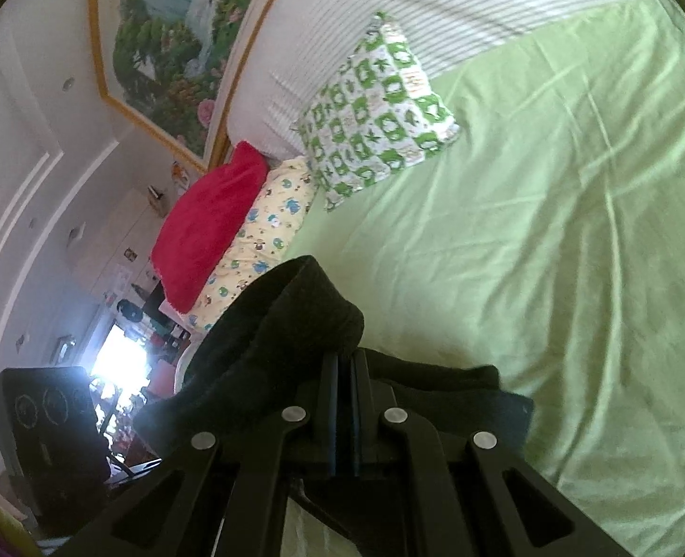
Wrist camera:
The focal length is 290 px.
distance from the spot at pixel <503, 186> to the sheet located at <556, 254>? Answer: From the spot at pixel <503, 186> to the sheet located at <556, 254> it is 10.5 cm.
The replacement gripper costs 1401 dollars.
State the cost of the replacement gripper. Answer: 1401 dollars
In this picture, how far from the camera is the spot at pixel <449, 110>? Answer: The spot at pixel <449, 110> lies at roughly 34.0 cm from the camera.
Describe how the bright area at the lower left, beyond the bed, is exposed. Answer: Overexposed and washed out
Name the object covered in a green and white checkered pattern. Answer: A pillow
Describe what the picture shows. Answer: A tilted view of a bed with a light green sheet and several colorful pillows, with a dark cloth near a black gripper in the foreground and a framed picture on the wall.
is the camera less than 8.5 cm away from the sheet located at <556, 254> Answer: no
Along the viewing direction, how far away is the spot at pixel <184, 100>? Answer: The spot at pixel <184, 100> sits 97.7 cm from the camera.
